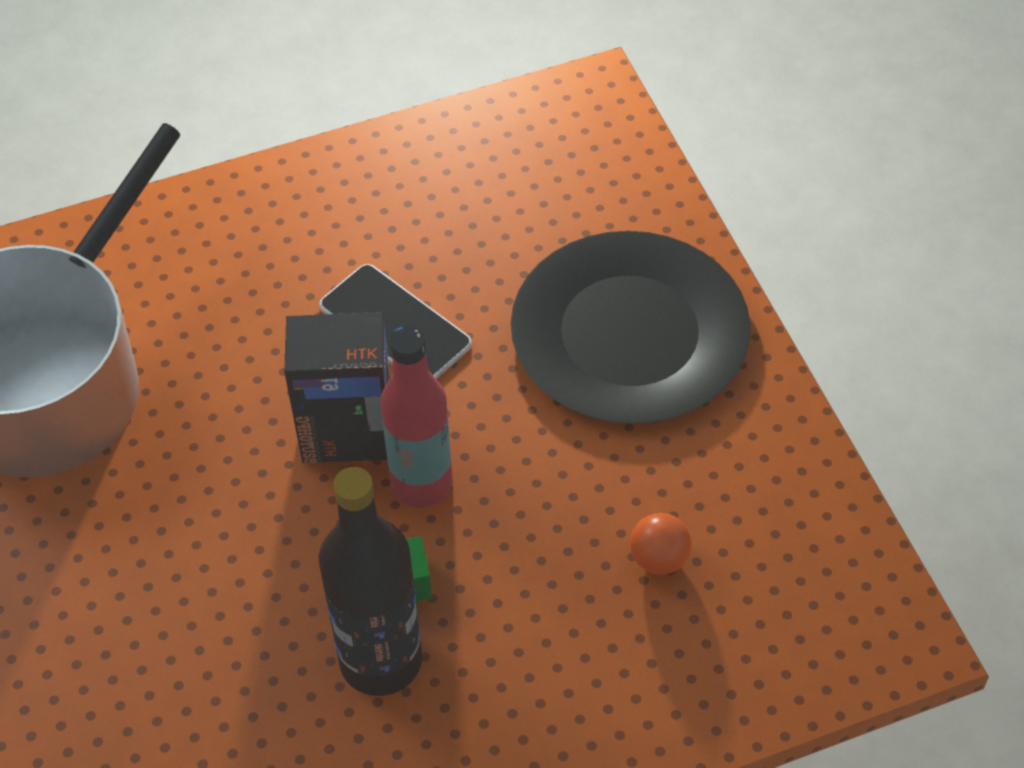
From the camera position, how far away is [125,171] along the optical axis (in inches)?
113.87

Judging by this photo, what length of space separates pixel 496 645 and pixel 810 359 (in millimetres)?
1095

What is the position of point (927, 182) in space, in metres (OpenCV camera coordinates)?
(0.635, -0.308, 2.856)

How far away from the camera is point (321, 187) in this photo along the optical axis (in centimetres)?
202.4

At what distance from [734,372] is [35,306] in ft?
2.335

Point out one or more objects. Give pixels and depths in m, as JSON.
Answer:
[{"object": "plate", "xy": [630, 326], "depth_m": 1.906}, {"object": "ball", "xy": [660, 543], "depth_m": 1.703}]

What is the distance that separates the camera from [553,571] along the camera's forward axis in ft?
5.738

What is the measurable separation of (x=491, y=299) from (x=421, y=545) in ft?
1.068

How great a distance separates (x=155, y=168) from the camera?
6.145 ft

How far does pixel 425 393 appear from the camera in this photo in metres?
1.661

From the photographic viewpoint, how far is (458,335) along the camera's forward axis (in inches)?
74.69

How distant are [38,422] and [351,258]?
1.282 ft

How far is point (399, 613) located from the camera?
1.573 metres

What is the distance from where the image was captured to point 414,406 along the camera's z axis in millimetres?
1664

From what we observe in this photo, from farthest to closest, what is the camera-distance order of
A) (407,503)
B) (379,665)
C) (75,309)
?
(75,309) → (407,503) → (379,665)

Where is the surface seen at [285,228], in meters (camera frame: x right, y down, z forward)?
(-0.241, -0.166, 1.991)

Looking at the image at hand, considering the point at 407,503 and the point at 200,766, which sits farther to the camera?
the point at 407,503
